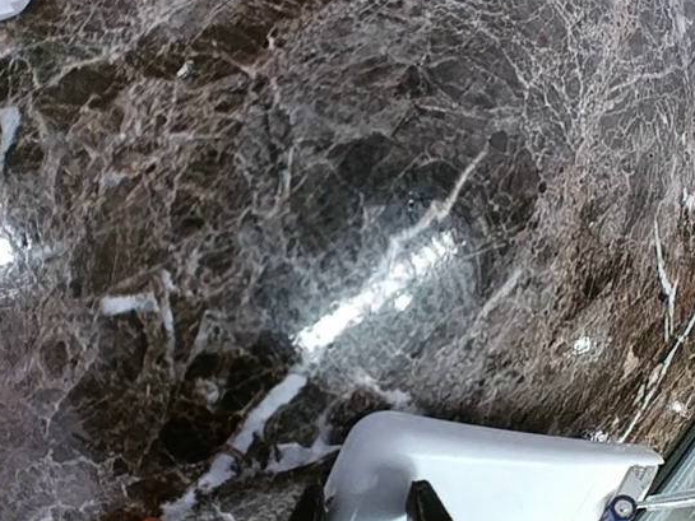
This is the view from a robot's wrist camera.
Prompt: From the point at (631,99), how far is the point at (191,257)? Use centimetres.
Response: 14.6 cm

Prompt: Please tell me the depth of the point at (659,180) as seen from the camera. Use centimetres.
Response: 14.0 cm

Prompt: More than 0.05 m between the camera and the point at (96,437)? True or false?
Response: true

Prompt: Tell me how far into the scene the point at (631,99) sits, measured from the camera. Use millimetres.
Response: 123 mm

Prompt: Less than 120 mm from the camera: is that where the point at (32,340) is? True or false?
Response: true

